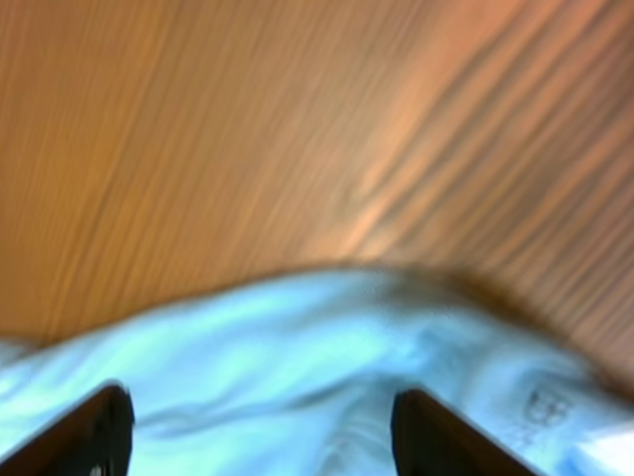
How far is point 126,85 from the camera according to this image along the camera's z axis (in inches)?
9.39

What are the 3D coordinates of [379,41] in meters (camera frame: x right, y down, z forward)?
(0.024, -0.078, 0.192)

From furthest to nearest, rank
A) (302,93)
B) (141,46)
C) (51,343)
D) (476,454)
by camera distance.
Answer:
(51,343)
(141,46)
(302,93)
(476,454)

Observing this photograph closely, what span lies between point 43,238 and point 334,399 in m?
0.205

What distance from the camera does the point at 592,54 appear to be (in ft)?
0.562

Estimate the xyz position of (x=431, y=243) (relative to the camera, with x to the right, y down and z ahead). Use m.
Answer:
(0.046, 0.002, 0.203)

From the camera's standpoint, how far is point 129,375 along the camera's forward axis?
0.265 metres

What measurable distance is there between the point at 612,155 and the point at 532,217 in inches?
1.27

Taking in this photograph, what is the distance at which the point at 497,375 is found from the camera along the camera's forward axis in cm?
20.3

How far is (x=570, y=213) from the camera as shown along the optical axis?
0.184m

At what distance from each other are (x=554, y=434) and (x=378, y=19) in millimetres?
176

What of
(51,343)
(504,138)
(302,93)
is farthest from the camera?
(51,343)

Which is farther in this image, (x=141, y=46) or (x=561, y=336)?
(x=141, y=46)

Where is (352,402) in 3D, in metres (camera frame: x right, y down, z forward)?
(0.016, 0.079, 0.231)

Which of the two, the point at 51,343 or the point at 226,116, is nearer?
the point at 226,116

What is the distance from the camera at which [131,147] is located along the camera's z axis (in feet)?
0.806

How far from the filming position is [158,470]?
0.955ft

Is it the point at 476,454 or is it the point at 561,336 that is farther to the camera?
the point at 561,336

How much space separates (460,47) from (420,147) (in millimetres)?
39

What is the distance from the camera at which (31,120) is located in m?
0.267

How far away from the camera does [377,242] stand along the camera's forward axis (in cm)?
21.1

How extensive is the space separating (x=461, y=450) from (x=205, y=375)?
0.215m

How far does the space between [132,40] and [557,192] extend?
205mm
